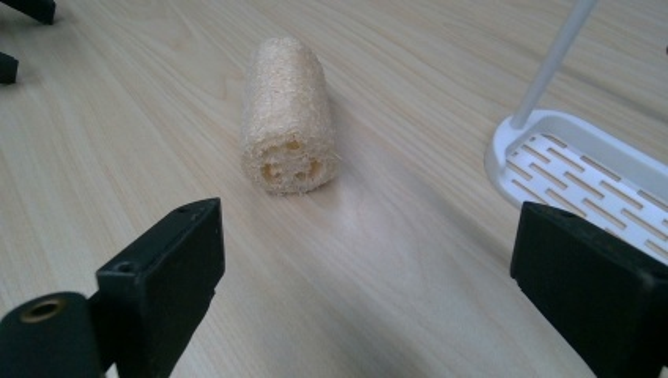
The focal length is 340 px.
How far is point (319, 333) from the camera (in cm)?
15.0
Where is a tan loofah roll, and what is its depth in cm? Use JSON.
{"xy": [289, 158], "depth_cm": 16.5}
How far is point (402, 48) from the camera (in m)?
0.266
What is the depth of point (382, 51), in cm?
26.5
